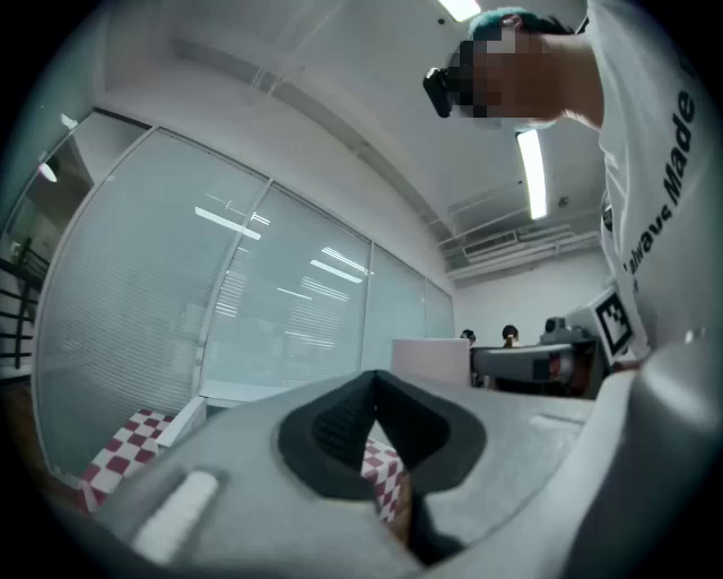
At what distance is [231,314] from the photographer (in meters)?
0.89

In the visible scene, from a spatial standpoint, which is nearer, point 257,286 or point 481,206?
point 257,286

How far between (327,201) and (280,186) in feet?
1.56

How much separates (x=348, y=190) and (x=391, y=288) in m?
1.27

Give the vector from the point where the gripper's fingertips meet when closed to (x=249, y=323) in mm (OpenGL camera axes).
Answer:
(-738, -168, -845)

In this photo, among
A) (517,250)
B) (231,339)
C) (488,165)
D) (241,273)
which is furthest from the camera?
(517,250)

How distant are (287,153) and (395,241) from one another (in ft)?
5.48

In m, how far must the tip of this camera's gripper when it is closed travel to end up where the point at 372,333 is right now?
1.60

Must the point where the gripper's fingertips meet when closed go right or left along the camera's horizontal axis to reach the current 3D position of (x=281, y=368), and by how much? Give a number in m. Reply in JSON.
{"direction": "left", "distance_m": 0.562}

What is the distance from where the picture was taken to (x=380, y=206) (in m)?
2.19

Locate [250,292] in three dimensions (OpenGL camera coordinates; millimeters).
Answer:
(-747, -20, -1001)

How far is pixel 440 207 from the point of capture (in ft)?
8.47

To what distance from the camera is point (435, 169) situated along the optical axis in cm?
202.5

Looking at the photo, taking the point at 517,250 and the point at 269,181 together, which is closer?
the point at 269,181

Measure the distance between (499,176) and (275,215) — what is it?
298.5cm

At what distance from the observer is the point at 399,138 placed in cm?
171.7

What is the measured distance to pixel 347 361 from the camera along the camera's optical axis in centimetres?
139.9

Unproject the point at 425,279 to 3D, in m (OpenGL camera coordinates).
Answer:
(0.991, 0.151, -2.654)

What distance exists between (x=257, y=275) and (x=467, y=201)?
3.10 metres

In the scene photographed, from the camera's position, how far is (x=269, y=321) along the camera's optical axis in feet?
3.45

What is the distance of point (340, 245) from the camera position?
64.21 inches

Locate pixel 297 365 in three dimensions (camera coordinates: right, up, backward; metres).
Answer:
(-0.470, -0.545, -1.107)

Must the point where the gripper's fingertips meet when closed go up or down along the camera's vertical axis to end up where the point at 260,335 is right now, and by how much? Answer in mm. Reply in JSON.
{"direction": "down", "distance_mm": 246}

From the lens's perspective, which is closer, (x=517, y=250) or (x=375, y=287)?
(x=375, y=287)

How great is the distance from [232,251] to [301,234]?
571 millimetres

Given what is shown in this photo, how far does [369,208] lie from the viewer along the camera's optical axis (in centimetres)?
202.7

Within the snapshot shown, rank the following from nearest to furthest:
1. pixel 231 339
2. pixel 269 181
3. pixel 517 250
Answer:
pixel 231 339, pixel 269 181, pixel 517 250
